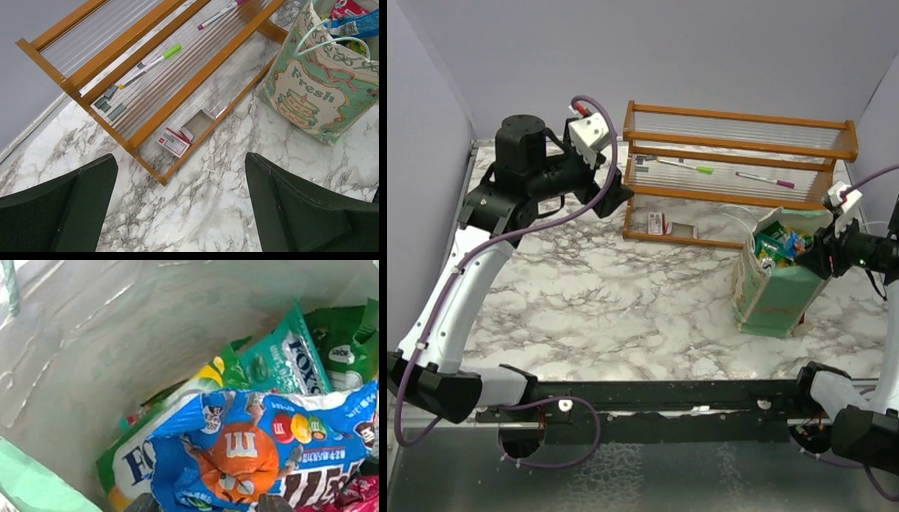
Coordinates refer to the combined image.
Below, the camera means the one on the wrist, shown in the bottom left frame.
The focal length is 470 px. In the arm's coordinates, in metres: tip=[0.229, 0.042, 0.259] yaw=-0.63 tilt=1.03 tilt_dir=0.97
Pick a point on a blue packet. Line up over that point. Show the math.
Blue packet: at (263, 444)
Going straight down, the gripper lands at: (213, 504)
Error right in the image ~ 0.019 m
Error up in the image ~ 0.023 m
Image right, in the arm's axes = (cos(yaw), sin(yaw)) = (cos(-0.63), sin(-0.63)) = (0.808, -0.589)
Image up, in the arm's axes = (-sin(yaw), cos(yaw)) = (0.589, 0.808)
Move = error right * image right + error up * image up = 0.019 * (0.808, -0.589) + 0.023 * (0.589, 0.808) = (0.029, 0.007) m
Target = tip + move = (0.229, 0.042) + (0.029, 0.007) = (0.258, 0.049) m
Length of the move = sqrt(0.029**2 + 0.007**2) = 0.030 m
Already lined up (within 0.02 m)? 0.030 >= 0.02, so no
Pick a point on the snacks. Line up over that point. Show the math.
Snacks: at (322, 456)
Going straight down, the gripper lands at: (213, 504)
Error right in the image ~ 0.044 m
Error up in the image ~ 0.019 m
Image right, in the arm's axes = (cos(yaw), sin(yaw)) = (cos(-0.63), sin(-0.63)) = (0.808, -0.589)
Image up, in the arm's axes = (-sin(yaw), cos(yaw)) = (0.589, 0.808)
Move = error right * image right + error up * image up = 0.044 * (0.808, -0.589) + 0.019 * (0.589, 0.808) = (0.047, -0.011) m
Target = tip + move = (0.229, 0.042) + (0.047, -0.011) = (0.276, 0.031) m
Length of the move = sqrt(0.047**2 + (-0.011)**2) = 0.048 m
Already lined up (within 0.02 m)? 0.048 >= 0.02, so no
